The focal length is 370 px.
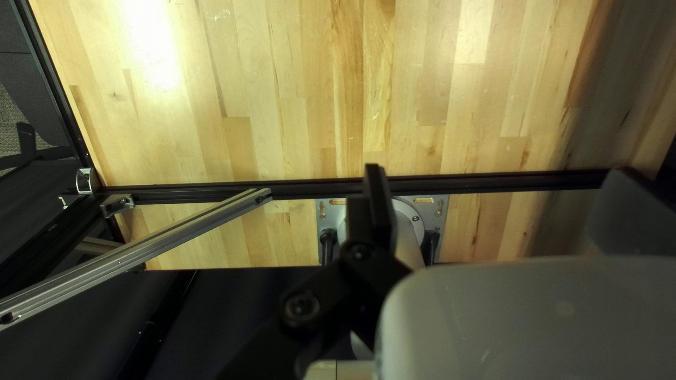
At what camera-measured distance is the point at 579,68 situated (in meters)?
0.438

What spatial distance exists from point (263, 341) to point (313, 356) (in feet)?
0.044

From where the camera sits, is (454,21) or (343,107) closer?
(454,21)

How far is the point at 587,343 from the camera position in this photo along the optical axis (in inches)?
2.43

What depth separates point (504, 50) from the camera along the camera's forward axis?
0.428 meters

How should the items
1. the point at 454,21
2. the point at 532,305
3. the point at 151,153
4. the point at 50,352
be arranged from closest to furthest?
the point at 532,305, the point at 454,21, the point at 151,153, the point at 50,352

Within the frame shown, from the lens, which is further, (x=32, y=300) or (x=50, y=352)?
(x=50, y=352)

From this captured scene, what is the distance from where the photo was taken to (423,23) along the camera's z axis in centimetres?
41.3

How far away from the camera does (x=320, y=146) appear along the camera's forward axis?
1.604 feet

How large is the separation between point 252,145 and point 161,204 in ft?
0.539

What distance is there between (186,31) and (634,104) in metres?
0.542

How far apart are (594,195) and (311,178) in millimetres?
395

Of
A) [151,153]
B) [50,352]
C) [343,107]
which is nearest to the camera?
[343,107]

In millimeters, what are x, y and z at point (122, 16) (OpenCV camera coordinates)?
(-233, -189, 410)

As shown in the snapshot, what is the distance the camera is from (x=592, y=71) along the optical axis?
0.440 meters

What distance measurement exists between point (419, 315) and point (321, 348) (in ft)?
0.121

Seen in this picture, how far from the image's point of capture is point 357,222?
0.397 feet

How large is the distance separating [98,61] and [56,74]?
5.7 centimetres

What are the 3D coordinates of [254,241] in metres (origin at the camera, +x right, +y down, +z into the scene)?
(-0.122, 0.082, 0.570)

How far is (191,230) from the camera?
0.430 metres

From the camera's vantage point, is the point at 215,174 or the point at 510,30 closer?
the point at 510,30

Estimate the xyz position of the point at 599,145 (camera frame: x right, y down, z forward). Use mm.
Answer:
(345, -56, 486)

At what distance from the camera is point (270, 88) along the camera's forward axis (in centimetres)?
45.1
